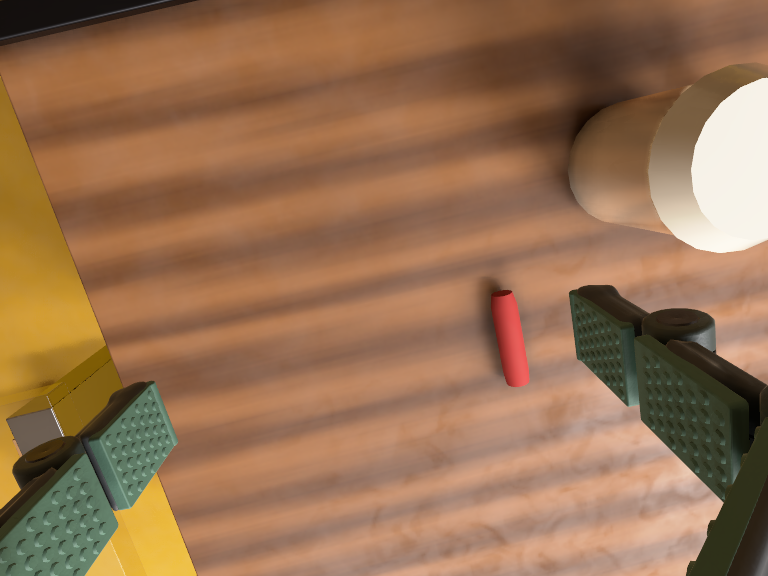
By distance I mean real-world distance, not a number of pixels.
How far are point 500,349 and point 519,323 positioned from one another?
0.084 feet

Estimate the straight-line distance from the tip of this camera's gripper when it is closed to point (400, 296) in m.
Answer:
0.222

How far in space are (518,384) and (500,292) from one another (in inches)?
2.94

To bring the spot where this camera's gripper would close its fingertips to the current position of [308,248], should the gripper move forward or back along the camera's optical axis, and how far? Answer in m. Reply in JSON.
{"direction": "forward", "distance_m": 0.206}

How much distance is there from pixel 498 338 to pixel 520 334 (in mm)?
17

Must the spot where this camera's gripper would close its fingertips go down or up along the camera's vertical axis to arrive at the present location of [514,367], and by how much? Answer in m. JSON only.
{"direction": "down", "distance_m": 0.035}

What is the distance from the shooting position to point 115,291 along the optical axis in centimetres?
37.0

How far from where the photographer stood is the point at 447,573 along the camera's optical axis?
1.477 feet

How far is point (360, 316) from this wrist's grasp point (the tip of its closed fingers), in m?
0.222

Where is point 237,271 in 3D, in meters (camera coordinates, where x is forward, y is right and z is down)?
(0.374, -0.109, -0.012)

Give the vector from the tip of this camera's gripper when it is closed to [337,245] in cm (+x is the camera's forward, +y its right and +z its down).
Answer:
(20.7, -2.9, -5.9)

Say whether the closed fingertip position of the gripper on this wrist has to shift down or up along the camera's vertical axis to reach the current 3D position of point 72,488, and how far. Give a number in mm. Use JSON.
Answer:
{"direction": "down", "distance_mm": 22}

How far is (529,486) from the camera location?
43.7 centimetres

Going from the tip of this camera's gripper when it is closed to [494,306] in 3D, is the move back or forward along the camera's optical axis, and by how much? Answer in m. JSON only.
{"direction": "forward", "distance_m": 0.213}

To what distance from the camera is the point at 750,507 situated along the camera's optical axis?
0.070m

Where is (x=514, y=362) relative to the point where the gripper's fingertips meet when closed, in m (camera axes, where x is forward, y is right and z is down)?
(0.219, 0.106, 0.031)

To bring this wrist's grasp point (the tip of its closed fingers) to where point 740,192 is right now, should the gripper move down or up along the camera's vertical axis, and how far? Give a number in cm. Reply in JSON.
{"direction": "up", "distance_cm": 7.5}

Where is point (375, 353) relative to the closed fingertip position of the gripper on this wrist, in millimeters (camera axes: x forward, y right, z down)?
(229, -1, 25)

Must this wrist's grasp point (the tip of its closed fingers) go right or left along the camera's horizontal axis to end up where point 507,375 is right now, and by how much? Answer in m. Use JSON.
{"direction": "right", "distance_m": 0.103}

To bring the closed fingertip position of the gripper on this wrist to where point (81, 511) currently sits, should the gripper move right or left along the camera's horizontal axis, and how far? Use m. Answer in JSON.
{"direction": "left", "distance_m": 0.068}
